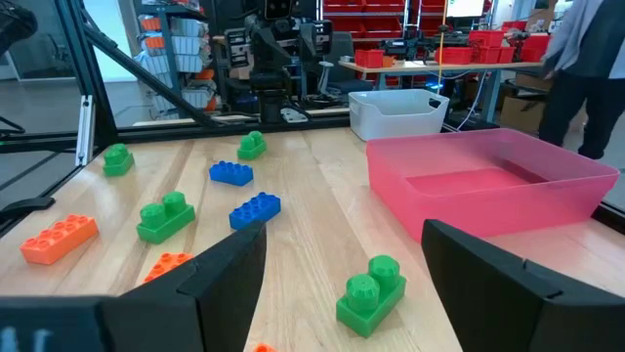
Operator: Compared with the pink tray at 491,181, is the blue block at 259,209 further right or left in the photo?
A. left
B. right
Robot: A
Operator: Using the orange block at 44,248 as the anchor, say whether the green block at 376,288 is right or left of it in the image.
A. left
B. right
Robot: B
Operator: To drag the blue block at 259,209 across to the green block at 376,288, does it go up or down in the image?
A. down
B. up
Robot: A
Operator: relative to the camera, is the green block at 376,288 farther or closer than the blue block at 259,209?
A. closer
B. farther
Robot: A
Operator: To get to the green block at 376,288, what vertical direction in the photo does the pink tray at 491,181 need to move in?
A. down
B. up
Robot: A
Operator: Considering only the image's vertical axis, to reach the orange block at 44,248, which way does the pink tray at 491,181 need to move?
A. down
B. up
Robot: A
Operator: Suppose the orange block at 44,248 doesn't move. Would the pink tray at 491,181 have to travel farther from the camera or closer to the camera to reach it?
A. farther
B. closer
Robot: B
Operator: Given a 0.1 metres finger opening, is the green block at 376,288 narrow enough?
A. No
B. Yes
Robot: B
